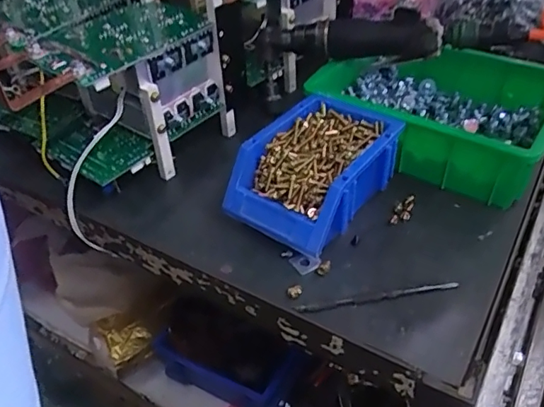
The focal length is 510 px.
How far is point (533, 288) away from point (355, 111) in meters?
0.23

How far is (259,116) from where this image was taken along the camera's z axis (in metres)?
0.61

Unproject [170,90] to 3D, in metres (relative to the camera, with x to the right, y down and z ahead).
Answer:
(-0.100, -0.111, 0.504)

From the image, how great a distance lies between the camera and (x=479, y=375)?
13.68 inches

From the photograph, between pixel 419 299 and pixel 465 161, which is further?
pixel 465 161

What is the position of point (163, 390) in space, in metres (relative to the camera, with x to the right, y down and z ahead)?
(-0.165, 0.284, 0.772)

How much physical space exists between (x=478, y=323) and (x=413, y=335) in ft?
0.17

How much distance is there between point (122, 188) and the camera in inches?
20.24

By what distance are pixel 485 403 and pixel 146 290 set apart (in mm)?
575

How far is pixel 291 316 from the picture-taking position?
0.39m

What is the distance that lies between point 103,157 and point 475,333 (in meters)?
0.37

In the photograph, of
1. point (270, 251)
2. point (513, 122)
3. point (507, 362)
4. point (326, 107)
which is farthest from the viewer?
point (513, 122)

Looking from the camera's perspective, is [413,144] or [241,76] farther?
[241,76]

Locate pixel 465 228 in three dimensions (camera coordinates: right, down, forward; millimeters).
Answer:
(180, 23, 468)

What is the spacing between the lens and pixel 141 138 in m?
0.52

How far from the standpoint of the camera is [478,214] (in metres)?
0.48

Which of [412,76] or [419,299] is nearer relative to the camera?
[419,299]

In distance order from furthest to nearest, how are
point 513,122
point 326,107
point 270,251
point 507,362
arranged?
point 513,122
point 326,107
point 270,251
point 507,362

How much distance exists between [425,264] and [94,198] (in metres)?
0.32

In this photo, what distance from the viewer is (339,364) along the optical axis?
1.301 ft

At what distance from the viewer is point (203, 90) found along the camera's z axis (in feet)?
1.78

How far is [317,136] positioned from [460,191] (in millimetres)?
153

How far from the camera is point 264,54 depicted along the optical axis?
0.60 meters
